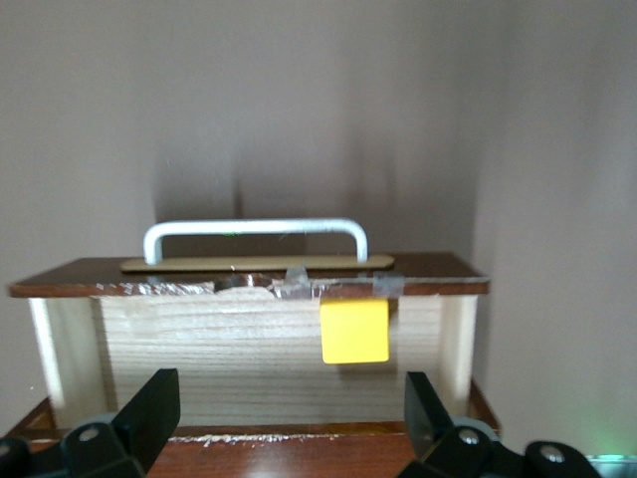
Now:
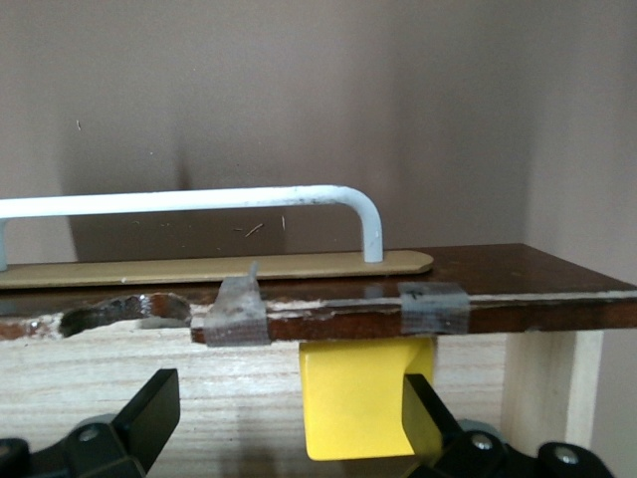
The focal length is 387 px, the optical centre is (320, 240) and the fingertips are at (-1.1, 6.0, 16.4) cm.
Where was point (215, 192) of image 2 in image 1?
[280, 222]
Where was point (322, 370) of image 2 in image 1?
[332, 314]
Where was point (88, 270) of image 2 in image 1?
[207, 261]
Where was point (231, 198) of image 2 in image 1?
[287, 226]
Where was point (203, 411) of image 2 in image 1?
[260, 347]
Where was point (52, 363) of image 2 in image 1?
[172, 315]
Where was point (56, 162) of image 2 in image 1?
[150, 186]
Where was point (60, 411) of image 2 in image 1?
[175, 344]
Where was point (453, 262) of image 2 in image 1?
[405, 261]
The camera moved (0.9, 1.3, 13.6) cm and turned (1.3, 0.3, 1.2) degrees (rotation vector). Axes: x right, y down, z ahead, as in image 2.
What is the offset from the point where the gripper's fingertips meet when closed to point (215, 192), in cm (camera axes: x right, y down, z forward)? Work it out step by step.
Match in image 1: (280, 222)
Lens distortion: small
Without the rotation = (280, 222) rotated by (-1.3, -0.3, -1.2) degrees = (278, 232)
Shift in x = 278 - 215 = 63 px
Pixels from centre = 278 - 320 = -42 px
Depth = (focal length · move right - pixels from centre · move ahead) / shift = (387 · 0.9 - (-42) · 13.6) / 63 = (348.3 - (-571.2)) / 63 = 919.5 / 63 = 14.6 cm
Right of the camera = (x - centre x) · depth / focal length = (215 - 320) · 14.6 / 387 = -4.0 cm
Down from the camera = (y - centre y) · depth / focal length = (192 - 240) · 14.6 / 387 = -1.8 cm
Offset = (right, down, depth) - fingertips = (-4.0, -1.8, 14.6) - (-1.1, 6.0, 16.4) = (-2.9, -7.8, -1.8) cm
Is that point where the fingertips would close? no
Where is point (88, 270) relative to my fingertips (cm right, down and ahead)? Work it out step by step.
Match in image 1: (207, 261)
Lens distortion: small
Without the rotation = (207, 261) rotated by (-1.3, -0.3, -1.2) degrees = (205, 272)
Shift in x = 205 - 88 = 117 px
Pixels from centre = 205 - 320 = -115 px
Depth = (focal length · move right - pixels from centre · move ahead) / shift = (387 · 0.9 - (-115) · 13.6) / 117 = (348.3 - (-1564)) / 117 = 1912.3 / 117 = 16.3 cm
Right of the camera = (x - centre x) · depth / focal length = (88 - 320) · 16.3 / 387 = -9.8 cm
Down from the camera = (y - centre y) · depth / focal length = (270 - 240) · 16.3 / 387 = 1.3 cm
Offset = (right, down, depth) - fingertips = (-9.8, 1.3, 16.3) - (-1.1, 6.0, 16.4) = (-8.7, -4.7, -0.1) cm
Is that point where the fingertips would close? no
